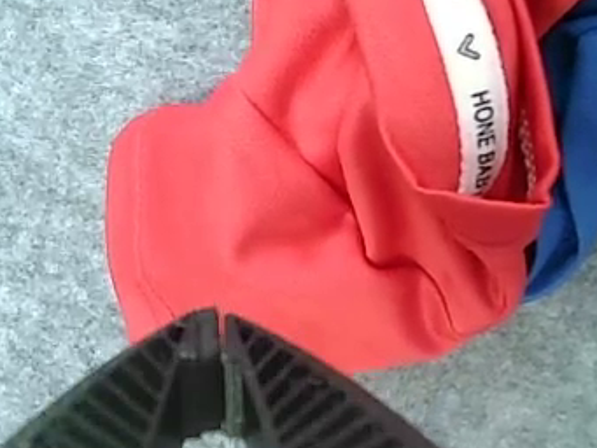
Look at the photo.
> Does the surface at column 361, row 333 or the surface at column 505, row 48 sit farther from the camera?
the surface at column 361, row 333
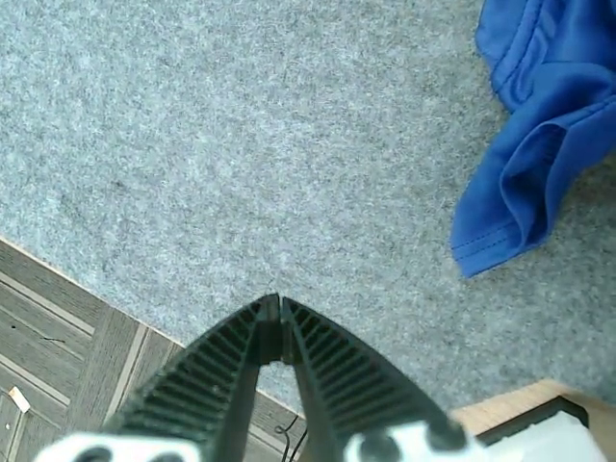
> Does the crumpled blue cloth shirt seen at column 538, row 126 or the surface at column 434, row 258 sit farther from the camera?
the surface at column 434, row 258
